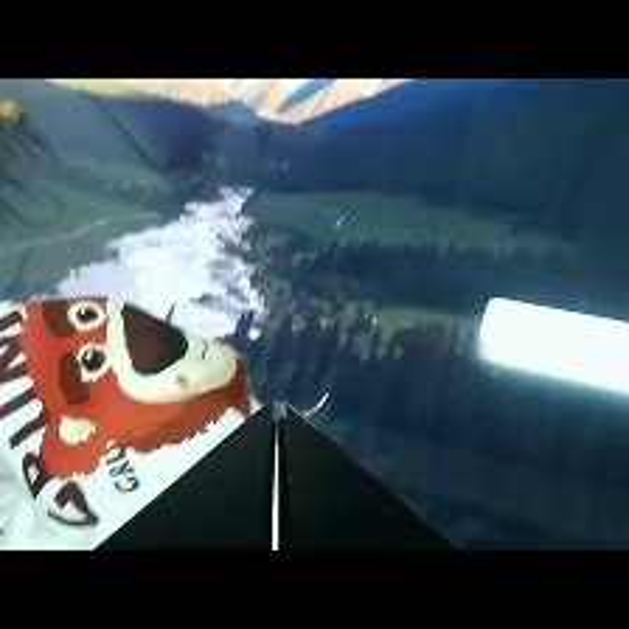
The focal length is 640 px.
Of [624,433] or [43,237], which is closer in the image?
[624,433]

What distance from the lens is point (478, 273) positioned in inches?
21.22

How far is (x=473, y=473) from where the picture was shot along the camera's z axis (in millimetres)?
478

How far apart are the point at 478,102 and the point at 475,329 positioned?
0.749 feet

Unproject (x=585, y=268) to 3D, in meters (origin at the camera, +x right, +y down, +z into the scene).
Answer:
(0.249, -0.064, 0.513)

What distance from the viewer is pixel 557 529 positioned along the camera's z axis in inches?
17.60

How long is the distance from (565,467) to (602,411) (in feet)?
0.17

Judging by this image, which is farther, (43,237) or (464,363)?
(43,237)

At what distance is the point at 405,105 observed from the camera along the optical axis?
62.3 centimetres

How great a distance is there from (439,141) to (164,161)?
0.956 ft

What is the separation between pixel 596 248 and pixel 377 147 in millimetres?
219

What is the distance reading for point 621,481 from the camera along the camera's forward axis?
0.45 metres

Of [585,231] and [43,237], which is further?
[43,237]

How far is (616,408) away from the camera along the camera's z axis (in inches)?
18.39

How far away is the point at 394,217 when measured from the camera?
1.915 ft

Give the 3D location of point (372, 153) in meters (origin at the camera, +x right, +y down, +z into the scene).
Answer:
(0.095, -0.187, 0.616)

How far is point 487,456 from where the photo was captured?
0.48 m

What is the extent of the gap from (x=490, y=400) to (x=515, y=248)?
0.14 metres

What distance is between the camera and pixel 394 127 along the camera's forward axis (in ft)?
2.03

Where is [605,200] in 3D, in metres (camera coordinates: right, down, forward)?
(0.272, -0.121, 0.529)

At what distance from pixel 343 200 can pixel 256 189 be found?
94 millimetres
